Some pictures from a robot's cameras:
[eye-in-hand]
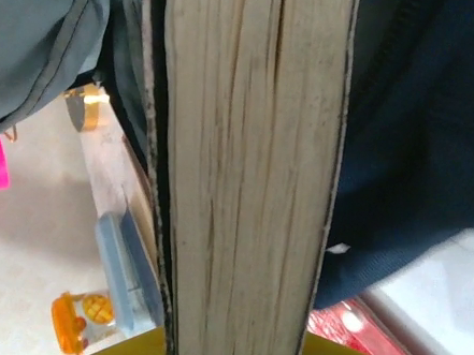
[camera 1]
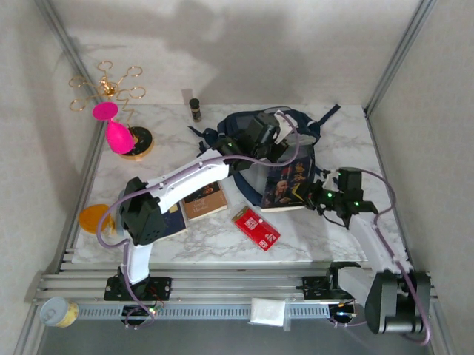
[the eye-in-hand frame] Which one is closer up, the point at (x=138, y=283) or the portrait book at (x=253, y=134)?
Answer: the portrait book at (x=253, y=134)
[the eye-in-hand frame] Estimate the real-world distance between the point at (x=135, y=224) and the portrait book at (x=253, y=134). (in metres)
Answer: around 0.534 m
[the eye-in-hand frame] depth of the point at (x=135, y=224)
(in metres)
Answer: around 0.562 m
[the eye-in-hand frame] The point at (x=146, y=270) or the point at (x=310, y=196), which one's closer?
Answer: the point at (x=310, y=196)
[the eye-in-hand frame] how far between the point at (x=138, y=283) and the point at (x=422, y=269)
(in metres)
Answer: around 0.455 m
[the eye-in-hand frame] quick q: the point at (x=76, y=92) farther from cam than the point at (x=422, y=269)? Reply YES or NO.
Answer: YES
